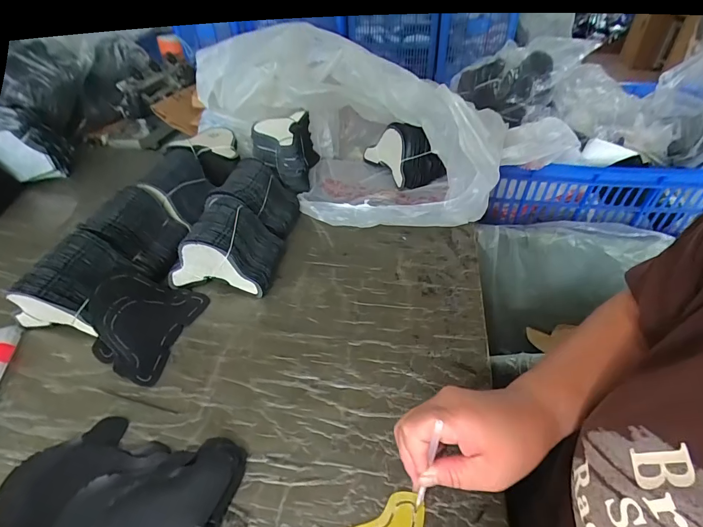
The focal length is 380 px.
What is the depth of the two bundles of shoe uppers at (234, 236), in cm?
57.7
